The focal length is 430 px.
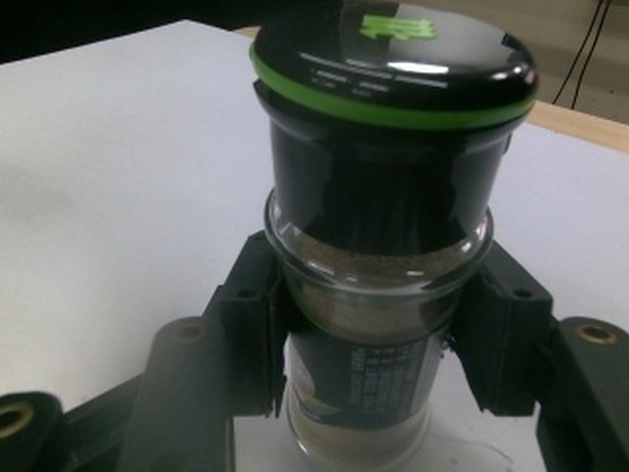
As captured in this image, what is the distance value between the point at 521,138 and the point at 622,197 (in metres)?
0.070

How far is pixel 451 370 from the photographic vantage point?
0.455 ft

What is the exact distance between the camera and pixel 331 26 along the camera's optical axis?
0.174 ft

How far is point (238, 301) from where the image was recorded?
68mm

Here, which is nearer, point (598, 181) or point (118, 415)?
point (118, 415)

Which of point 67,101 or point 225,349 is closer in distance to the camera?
point 225,349

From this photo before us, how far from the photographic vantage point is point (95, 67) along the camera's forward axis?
0.357 metres

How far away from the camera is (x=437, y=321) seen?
0.219 ft

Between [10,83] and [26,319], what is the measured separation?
26.1cm

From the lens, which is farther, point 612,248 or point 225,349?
point 612,248

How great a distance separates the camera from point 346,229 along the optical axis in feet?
0.175

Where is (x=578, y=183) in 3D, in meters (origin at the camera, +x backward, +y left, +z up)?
(-0.222, -0.141, 0.028)

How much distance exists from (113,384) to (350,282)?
0.372 feet

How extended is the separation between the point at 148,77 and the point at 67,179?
0.486 ft

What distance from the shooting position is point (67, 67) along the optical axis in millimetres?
360

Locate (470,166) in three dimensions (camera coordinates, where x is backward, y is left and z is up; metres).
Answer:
(-0.049, -0.018, 0.008)

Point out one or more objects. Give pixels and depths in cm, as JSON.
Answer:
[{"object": "cap", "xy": [396, 59], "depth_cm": 4.4}]

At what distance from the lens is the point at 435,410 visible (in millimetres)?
129
